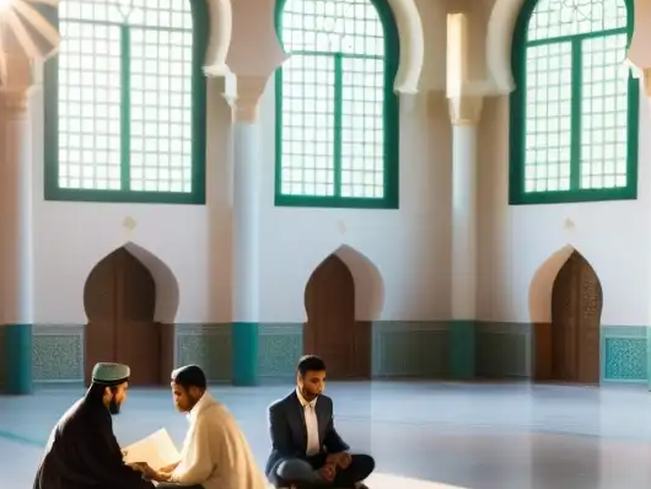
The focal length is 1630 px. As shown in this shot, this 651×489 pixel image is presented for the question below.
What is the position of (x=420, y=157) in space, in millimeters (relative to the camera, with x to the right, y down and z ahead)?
(1226, -1114, 21053)

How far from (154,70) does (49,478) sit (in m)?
11.8

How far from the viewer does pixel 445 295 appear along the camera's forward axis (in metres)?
21.2

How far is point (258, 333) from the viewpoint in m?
19.7

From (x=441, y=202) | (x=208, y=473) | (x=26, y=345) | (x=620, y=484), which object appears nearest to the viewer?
(x=208, y=473)

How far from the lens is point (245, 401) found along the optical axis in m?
17.0

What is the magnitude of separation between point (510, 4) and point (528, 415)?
22.7ft

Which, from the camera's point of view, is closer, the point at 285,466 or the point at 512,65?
the point at 285,466

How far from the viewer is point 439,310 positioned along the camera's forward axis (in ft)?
69.5

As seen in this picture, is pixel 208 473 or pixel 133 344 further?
pixel 133 344

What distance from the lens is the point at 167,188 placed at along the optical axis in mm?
19389

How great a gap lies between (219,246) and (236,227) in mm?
333

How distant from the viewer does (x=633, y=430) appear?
13884 millimetres

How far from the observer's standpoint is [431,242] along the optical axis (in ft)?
69.3

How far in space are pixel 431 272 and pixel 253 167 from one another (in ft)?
10.0

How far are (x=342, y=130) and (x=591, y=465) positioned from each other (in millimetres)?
9853

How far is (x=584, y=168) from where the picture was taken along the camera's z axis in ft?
65.2

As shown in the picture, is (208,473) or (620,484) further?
(620,484)

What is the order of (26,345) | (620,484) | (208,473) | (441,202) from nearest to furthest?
1. (208,473)
2. (620,484)
3. (26,345)
4. (441,202)

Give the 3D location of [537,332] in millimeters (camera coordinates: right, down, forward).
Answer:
(2673, 1109, 20551)

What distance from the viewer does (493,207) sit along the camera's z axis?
2106 centimetres

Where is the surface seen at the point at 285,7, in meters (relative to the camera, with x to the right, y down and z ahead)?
(-0.49, -2.89, 20.05)

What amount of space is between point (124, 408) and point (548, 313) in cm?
663
